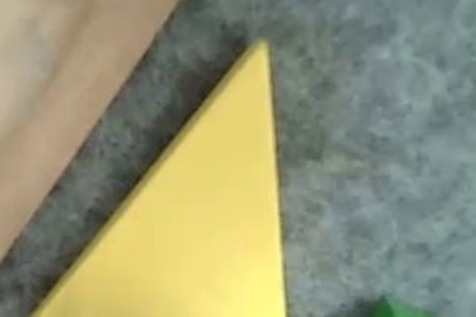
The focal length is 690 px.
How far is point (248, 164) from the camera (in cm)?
11.6
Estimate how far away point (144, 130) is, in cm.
12.1
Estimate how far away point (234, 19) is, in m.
0.11
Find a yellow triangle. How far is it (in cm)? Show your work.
Pixel: (173, 299)
Edge pixels: (45, 301), (283, 286)
Apparent span = sqrt((283 - 45)^2 + (301 - 286)^2) = 238 px
Physical span: about 4.4 cm
Depth = focal length * physical span / apparent span = 690 * 4.4 / 238 = 12.8 cm
